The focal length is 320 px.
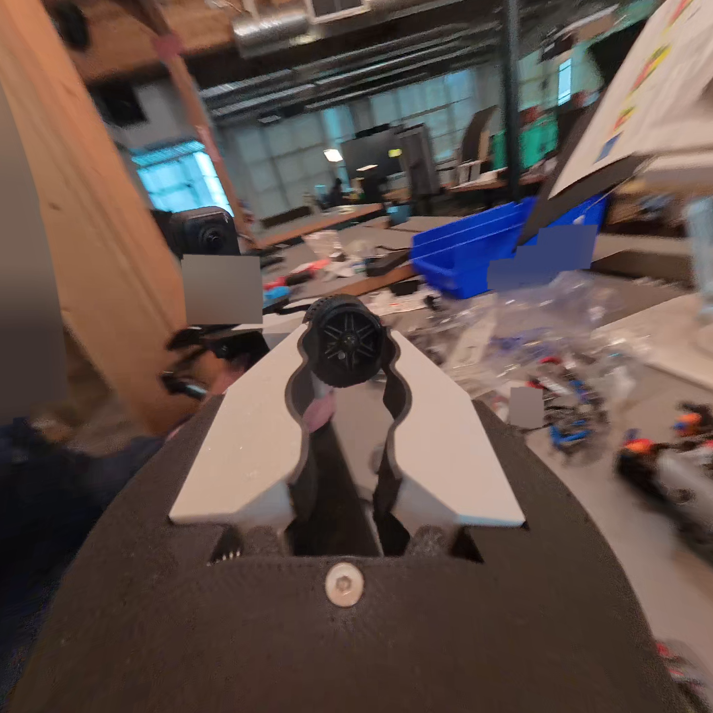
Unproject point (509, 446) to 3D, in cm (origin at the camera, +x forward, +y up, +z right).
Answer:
(7.9, -2.2, 3.7)

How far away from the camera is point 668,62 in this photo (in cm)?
37.8

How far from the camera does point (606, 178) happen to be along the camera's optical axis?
0.382m

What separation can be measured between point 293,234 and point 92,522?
5.695 feet

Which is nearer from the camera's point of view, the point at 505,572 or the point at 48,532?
the point at 505,572

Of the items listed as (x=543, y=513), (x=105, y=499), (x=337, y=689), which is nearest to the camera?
(x=337, y=689)

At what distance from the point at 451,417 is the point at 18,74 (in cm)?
72.2

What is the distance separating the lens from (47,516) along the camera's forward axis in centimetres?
23.4

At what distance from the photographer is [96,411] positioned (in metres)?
2.370

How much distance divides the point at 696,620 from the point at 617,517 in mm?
59

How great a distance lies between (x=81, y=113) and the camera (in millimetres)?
522

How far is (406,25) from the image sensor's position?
16.319ft

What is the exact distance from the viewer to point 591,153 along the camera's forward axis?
17.11 inches

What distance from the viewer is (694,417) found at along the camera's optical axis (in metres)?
0.252

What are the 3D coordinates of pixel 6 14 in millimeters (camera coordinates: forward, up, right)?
(419, 448, -460)

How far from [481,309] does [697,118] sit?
23.5cm

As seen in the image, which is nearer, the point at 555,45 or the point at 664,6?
the point at 664,6

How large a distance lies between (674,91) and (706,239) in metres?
0.157

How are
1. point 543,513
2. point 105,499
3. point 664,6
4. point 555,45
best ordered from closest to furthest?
point 543,513 → point 105,499 → point 664,6 → point 555,45

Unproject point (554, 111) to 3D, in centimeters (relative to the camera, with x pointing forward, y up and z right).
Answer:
(270.0, 198.9, 160.5)

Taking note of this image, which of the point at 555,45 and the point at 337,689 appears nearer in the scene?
the point at 337,689

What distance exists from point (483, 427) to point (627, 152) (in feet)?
1.504

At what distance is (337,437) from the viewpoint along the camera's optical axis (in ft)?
1.159
